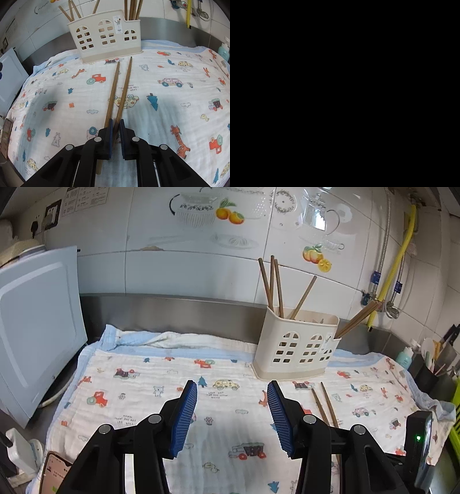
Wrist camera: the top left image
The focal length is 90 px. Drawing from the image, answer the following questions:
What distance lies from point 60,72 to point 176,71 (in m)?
0.348

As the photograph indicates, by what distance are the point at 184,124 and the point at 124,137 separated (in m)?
0.098

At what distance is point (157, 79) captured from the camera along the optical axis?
0.172m

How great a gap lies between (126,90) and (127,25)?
0.175 meters

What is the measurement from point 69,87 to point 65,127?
4.12 inches

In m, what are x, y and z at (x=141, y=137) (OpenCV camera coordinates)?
(0.035, 0.057, 0.108)

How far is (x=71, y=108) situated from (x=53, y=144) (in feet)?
0.254

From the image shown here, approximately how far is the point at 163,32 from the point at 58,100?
0.435m

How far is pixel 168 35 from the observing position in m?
0.285

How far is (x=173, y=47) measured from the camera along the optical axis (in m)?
0.279

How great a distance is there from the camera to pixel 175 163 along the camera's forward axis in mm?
43

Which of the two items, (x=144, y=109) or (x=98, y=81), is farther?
(x=98, y=81)

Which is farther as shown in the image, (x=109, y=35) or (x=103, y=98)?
(x=109, y=35)

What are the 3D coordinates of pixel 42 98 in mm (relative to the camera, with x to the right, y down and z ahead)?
(-206, 12, 200)

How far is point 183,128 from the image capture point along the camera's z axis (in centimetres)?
10.1

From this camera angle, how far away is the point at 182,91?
142 millimetres

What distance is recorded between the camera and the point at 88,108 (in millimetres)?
154

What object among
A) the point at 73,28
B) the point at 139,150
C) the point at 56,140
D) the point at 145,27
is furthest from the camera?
the point at 145,27

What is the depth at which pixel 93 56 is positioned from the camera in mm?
252

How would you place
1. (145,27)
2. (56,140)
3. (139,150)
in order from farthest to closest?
(145,27)
(56,140)
(139,150)

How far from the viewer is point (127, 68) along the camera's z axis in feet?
0.691

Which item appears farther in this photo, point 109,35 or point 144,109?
point 109,35

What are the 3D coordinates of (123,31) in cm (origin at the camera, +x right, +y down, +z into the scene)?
(2.2, -16.5, 20.3)
